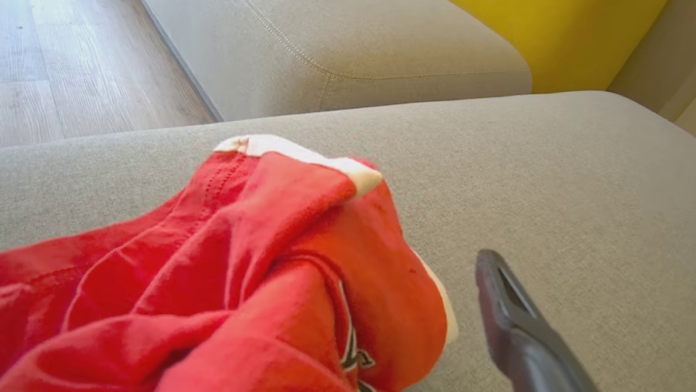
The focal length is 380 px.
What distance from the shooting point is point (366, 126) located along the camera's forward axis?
0.369 m

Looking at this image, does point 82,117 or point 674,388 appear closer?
point 674,388

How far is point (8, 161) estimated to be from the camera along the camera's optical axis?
285 millimetres

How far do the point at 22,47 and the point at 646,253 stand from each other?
137.3cm

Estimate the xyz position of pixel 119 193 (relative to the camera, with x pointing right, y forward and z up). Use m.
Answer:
(-0.148, 0.269, 0.001)

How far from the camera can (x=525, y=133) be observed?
42.5cm

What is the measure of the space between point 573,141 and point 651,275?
204 millimetres

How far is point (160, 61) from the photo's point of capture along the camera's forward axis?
111.1 cm

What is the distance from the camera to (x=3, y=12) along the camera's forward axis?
3.774 ft

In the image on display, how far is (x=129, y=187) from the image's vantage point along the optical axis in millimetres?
274

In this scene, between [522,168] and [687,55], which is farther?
[687,55]

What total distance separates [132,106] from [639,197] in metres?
1.013

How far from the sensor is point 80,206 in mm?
258

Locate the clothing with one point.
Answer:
[211, 309]

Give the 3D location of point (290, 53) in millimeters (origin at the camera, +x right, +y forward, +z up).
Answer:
(-80, 560, 202)

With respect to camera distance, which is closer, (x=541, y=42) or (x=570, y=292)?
(x=570, y=292)

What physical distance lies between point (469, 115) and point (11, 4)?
1422mm

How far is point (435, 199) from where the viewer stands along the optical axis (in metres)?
0.298
